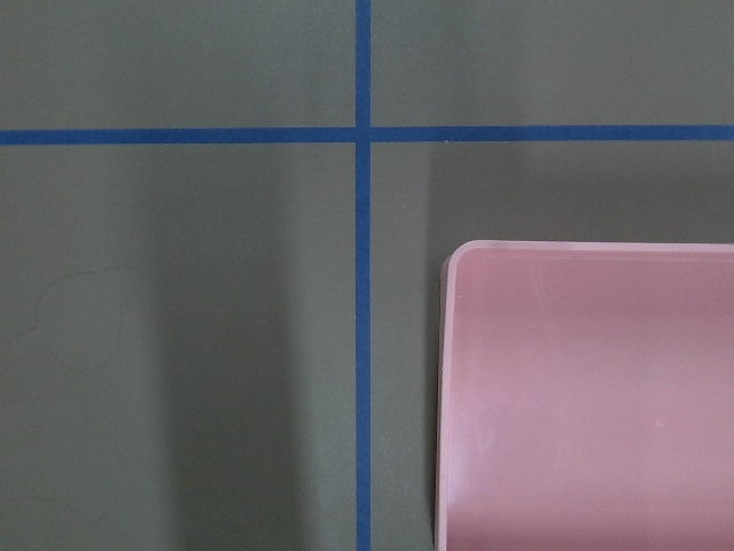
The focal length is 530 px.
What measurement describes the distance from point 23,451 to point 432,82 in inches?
15.29

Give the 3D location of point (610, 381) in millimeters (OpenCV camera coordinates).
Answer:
(167, 74, 365)

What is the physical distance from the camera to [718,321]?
361 millimetres

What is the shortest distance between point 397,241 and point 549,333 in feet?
0.40

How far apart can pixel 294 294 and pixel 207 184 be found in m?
0.10

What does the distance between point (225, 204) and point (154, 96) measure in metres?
0.09

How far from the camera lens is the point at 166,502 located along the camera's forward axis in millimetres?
380

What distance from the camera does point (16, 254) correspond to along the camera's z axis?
0.37 meters

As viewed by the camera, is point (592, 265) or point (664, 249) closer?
point (664, 249)

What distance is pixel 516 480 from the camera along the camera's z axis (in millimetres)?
372

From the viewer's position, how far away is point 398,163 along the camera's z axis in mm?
361

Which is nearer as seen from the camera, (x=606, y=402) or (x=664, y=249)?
(x=664, y=249)

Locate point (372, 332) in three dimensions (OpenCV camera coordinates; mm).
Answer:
(3, 41, 369)

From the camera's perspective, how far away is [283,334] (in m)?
0.37

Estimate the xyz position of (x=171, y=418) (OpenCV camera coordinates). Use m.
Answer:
(-0.140, 0.102, 0.376)

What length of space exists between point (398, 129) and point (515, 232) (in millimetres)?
106

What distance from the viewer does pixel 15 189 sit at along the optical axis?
0.37 meters

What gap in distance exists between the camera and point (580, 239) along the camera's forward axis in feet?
1.19

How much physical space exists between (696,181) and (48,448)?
1.602 ft

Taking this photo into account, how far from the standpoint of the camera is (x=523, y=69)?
0.35 meters
